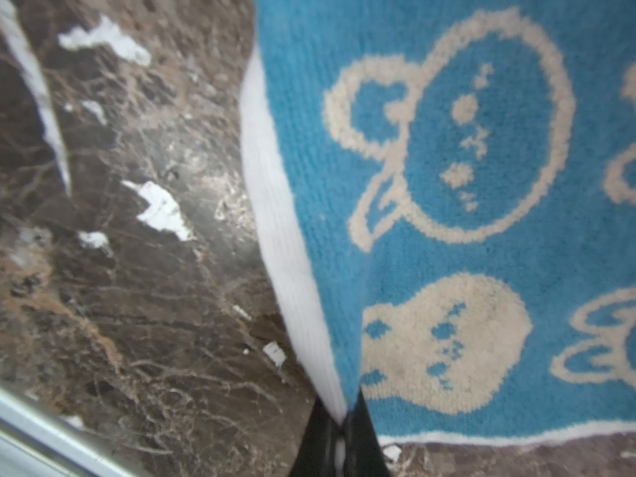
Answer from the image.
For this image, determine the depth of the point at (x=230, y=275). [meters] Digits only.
0.084
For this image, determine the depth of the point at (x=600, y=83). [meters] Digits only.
0.060
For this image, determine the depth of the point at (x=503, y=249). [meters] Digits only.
0.074
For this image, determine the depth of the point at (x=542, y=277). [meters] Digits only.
0.076
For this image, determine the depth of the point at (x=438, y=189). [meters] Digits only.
0.070
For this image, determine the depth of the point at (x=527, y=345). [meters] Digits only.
0.084
